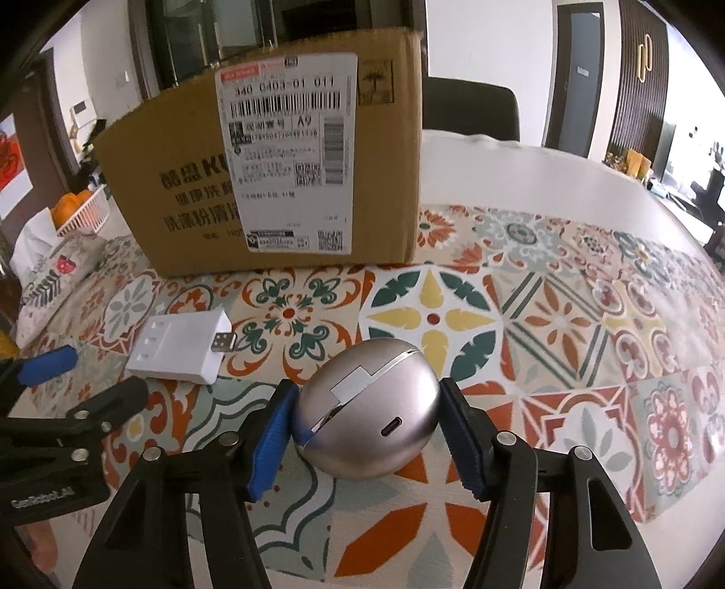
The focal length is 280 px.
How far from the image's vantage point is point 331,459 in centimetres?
8.9

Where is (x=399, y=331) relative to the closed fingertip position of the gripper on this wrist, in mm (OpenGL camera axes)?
(18, 25, -34)

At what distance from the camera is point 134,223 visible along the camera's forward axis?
16.0 centimetres

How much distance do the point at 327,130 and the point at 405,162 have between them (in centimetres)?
4.5

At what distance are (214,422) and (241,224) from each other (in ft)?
0.414

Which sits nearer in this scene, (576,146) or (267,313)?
(267,313)

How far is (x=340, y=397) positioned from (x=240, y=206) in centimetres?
13.6

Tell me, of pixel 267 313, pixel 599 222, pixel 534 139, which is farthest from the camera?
pixel 534 139

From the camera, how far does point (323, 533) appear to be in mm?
96

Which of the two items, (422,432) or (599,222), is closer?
(422,432)

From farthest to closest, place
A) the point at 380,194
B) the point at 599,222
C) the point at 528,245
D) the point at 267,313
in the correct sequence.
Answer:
the point at 599,222 > the point at 528,245 > the point at 267,313 > the point at 380,194

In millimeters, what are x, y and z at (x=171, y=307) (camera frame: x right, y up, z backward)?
(-162, 3, -192)

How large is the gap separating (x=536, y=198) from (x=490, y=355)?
236 millimetres

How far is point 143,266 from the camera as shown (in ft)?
0.781

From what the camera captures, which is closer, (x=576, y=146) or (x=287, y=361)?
(x=287, y=361)

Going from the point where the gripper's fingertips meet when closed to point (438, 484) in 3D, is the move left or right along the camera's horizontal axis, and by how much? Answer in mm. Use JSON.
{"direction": "right", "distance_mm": 32}

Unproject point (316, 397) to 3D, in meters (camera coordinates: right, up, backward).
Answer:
(-0.018, -0.031, -0.098)

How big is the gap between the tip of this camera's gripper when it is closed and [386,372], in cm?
3.2

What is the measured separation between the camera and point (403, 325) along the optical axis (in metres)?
0.166

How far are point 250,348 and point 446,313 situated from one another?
123 mm

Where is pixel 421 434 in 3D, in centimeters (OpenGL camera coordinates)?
(2.0, -4.5, -9.4)

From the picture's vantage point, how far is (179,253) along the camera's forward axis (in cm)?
18.8

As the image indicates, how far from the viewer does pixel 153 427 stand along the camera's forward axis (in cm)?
12.7

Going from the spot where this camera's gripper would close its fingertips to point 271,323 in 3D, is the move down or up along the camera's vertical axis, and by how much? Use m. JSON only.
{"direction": "up", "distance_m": 0.029}

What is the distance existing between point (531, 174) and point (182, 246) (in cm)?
42.9

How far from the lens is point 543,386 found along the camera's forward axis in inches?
5.16

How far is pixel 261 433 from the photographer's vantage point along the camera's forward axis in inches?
3.05
